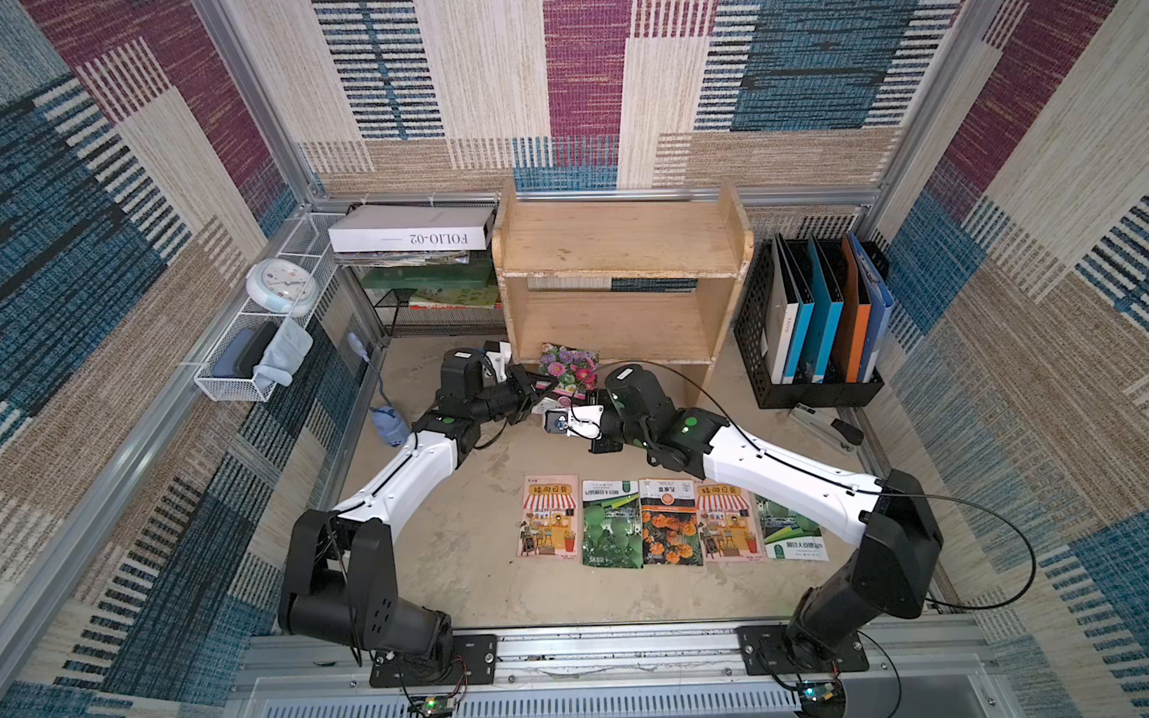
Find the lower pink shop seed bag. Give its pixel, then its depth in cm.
(549, 525), 89.3 cm
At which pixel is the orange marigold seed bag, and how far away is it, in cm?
(670, 534), 87.6 cm
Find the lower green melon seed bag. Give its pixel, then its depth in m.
(613, 538), 0.874 m
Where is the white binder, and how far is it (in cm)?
(782, 319), 86.6 cm
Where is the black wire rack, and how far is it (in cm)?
(455, 291), 103.9 cm
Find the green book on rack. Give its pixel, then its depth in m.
(432, 283), 0.953 m
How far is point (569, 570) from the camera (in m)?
0.846
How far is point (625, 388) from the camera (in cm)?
59.4
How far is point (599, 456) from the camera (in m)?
0.710
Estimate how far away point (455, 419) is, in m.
0.655
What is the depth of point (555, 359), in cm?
86.3
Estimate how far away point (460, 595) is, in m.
0.819
